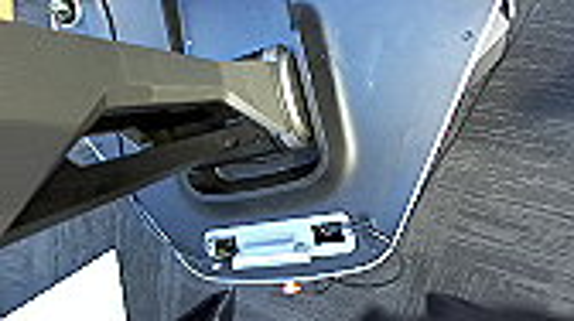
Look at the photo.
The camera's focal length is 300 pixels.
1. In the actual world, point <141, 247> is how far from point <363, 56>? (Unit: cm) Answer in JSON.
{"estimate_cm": 94.0}
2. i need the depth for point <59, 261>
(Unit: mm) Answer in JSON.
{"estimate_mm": 1136}
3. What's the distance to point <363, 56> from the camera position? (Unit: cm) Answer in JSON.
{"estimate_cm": 38.1}
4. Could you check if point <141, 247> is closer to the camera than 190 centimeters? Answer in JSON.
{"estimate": true}
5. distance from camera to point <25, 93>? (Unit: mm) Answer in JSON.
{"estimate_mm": 108}
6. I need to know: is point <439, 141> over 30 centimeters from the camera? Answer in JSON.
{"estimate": true}
